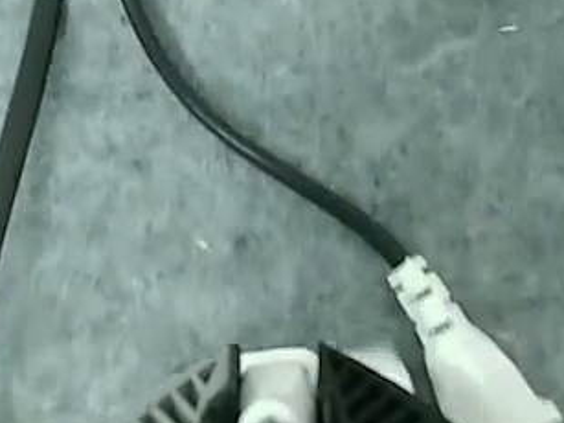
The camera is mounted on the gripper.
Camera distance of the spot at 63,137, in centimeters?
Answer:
16.2cm
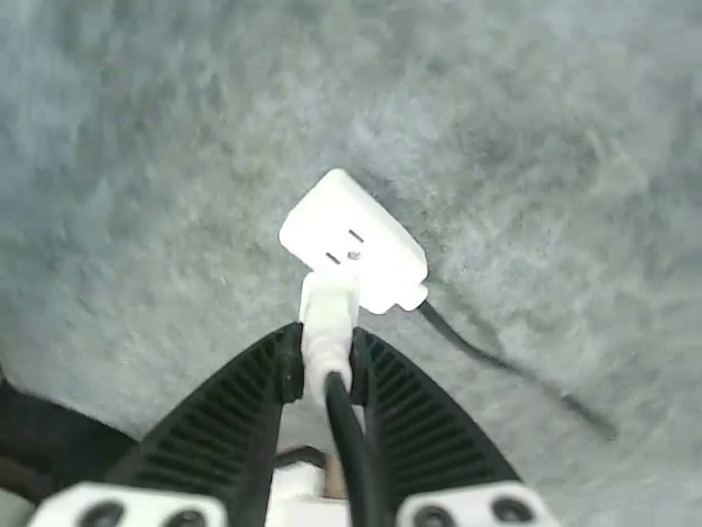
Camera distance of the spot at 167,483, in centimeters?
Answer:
7.8cm
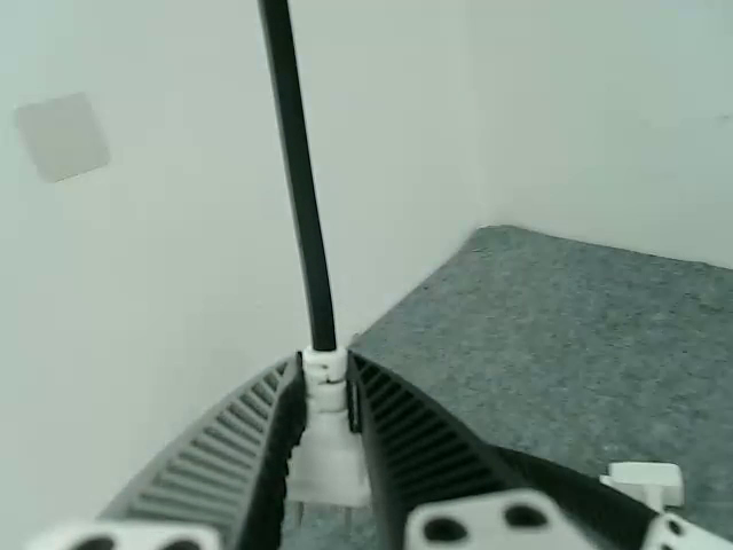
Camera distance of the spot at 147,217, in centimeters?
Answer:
44.4cm
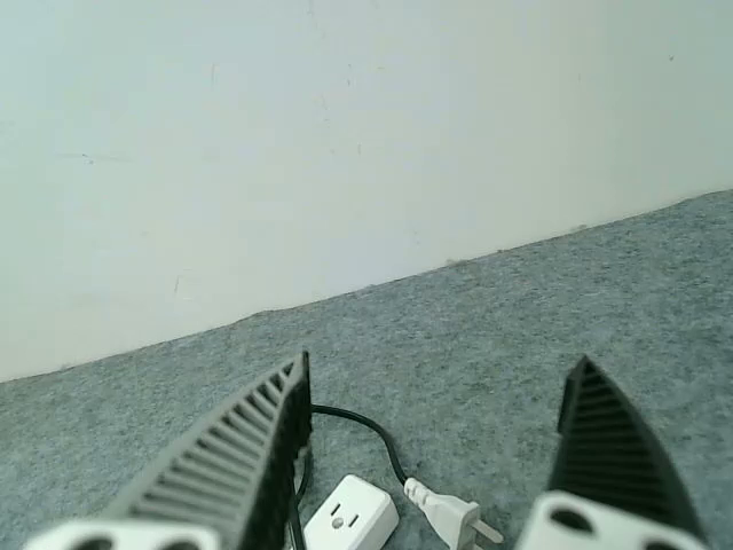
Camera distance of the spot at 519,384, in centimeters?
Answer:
32.4cm
